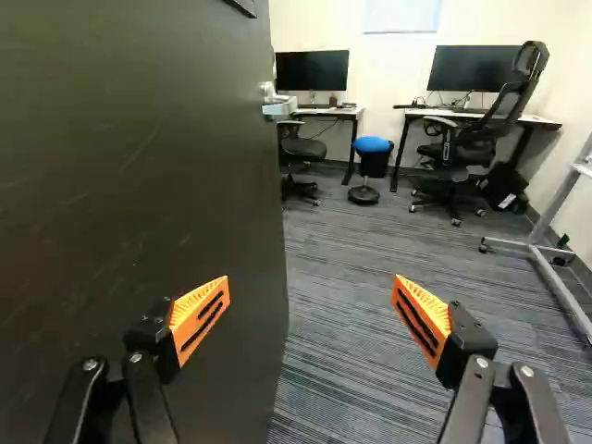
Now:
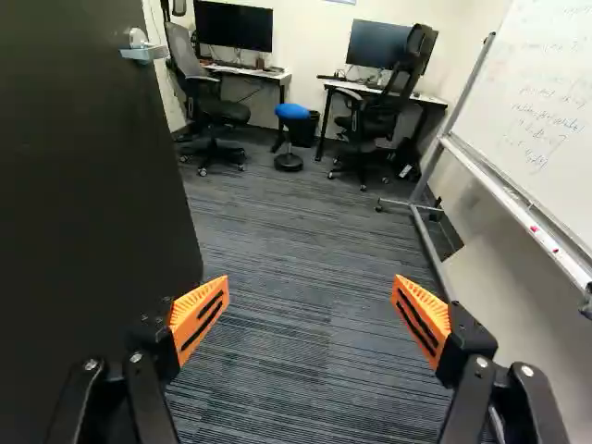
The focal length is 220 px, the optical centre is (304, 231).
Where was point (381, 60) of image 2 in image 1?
[470, 83]
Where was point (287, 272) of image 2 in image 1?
[382, 329]
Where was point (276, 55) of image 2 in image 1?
[349, 92]
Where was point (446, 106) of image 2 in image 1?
[560, 126]
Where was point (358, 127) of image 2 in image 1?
[451, 155]
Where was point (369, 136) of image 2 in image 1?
[462, 164]
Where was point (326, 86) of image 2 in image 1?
[406, 115]
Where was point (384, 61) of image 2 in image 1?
[474, 83]
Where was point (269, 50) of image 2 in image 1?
[343, 88]
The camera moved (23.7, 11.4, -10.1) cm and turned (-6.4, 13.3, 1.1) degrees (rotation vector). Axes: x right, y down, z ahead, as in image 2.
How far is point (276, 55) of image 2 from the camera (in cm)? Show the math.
In image 1: (349, 92)
Lens distortion: small
Without the rotation = (349, 92) rotated by (6.4, -13.3, -1.1) degrees = (296, 58)
Shift in x = 296 − 276 = 20 px
Pixels from centre = 296 − 304 = -8 px
Depth = (focal length × move right − pixels from centre × move ahead) / shift = (220 × 23.7 − (-8) × (-10.1)) / 20 = (5214 − 80.8) / 20 = 5133.2 / 20 = 256.7 cm
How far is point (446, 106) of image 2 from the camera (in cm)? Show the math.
In image 1: (560, 126)
Lens distortion: too large to triangulate
Depth by eye ≈ 214.5 cm
